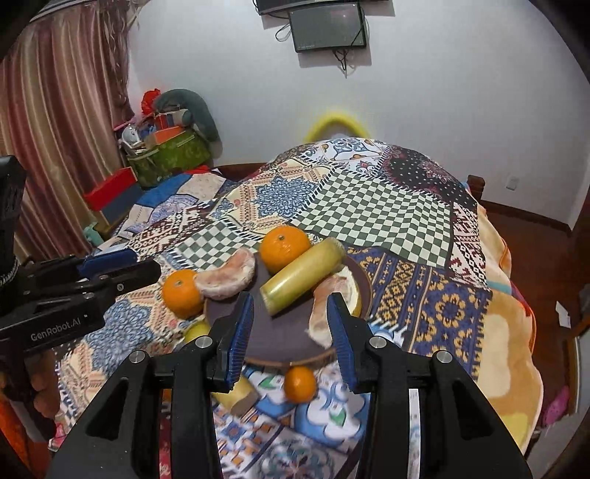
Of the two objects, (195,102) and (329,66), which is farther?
(195,102)

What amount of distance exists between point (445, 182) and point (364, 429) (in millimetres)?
503

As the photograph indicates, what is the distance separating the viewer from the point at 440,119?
0.938m

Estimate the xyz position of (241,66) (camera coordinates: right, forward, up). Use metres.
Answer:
(-0.299, 1.118, 1.142)

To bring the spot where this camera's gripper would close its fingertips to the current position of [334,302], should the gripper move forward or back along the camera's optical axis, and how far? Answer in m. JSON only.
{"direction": "back", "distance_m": 0.026}

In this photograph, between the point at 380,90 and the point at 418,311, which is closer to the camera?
the point at 418,311

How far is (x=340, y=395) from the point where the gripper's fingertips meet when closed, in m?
0.114

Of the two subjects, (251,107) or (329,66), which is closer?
(329,66)

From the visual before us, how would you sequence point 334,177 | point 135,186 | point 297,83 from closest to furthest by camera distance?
point 334,177, point 135,186, point 297,83

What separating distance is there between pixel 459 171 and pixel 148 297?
160.7 cm

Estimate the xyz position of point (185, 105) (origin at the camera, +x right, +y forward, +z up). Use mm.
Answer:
(-720, 1268, 978)

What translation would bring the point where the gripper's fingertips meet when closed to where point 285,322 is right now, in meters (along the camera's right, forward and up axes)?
(-0.004, 0.110, -0.049)

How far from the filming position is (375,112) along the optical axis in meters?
1.084

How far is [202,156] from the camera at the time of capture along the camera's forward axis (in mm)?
1571

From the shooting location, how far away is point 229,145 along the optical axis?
1577 mm

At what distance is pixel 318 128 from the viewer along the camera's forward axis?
4.194 feet

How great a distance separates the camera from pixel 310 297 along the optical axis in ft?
0.865

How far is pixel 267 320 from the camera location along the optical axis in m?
0.245

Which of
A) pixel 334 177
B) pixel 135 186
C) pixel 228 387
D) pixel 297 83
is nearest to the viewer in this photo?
pixel 228 387

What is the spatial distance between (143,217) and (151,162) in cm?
74.5

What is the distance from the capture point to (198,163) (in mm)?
1539

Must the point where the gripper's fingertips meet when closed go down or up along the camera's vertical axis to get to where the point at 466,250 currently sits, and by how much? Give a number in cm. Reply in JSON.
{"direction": "up", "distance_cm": 2.7}

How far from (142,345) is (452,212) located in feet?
1.823

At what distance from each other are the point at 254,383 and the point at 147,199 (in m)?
0.983

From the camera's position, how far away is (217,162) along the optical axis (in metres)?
1.723

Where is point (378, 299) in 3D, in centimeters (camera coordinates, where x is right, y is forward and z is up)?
(10.2, 23.7, -6.1)

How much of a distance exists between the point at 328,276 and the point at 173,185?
0.967m
